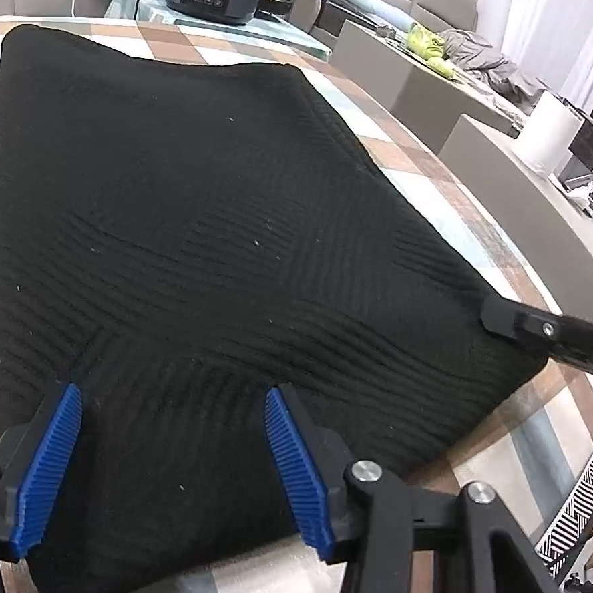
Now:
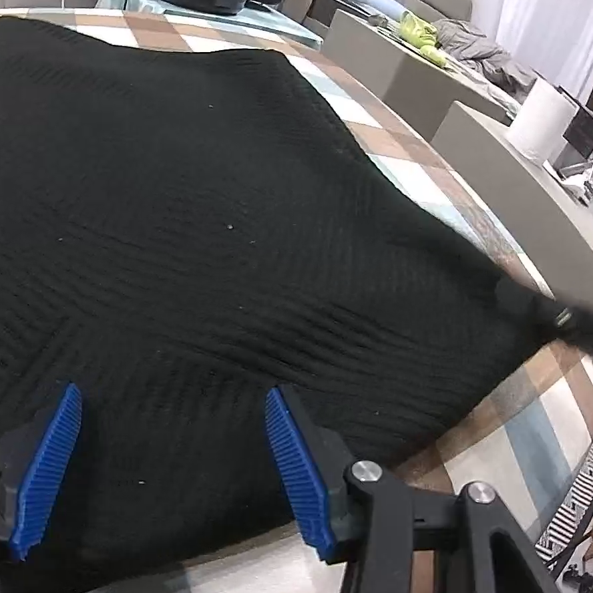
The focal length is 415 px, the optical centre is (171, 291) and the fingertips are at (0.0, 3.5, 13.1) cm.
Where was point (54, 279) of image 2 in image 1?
[88, 290]
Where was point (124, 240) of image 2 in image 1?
[157, 256]
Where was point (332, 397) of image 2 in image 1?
[349, 411]
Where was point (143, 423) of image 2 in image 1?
[166, 432]
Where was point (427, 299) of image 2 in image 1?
[441, 315]
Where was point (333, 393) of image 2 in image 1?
[350, 408]
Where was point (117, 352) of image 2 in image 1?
[153, 366]
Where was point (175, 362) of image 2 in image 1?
[207, 377]
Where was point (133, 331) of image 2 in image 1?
[168, 345]
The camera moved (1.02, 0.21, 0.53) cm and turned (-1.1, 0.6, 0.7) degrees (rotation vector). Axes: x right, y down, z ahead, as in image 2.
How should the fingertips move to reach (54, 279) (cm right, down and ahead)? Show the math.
In image 1: (88, 290)
Lens distortion: too large to triangulate
Depth by eye: about 15.3 cm
Right of the camera = (x - centre x) * depth / focal length = (54 - 171) * 15.3 / 415 = -4.3 cm
Down from the camera = (y - centre y) * depth / focal length = (279 - 291) * 15.3 / 415 = -0.4 cm
Offset = (right, down, depth) - fingertips = (-4.3, -0.4, 15.3) - (0.0, 3.5, 13.1) = (-4.3, -3.9, 2.2) cm
Between the fingers? no
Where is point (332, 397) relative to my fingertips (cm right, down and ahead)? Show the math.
In image 1: (349, 411)
Lens distortion: too large to triangulate
Depth by eye: about 14.6 cm
Right of the camera: about 6.2 cm
Down from the camera: about 4.0 cm
Offset = (right, down, depth) - fingertips = (6.2, 4.0, 14.6) - (0.0, 3.5, 13.1) = (6.2, 0.5, 1.5) cm
Between the fingers? no
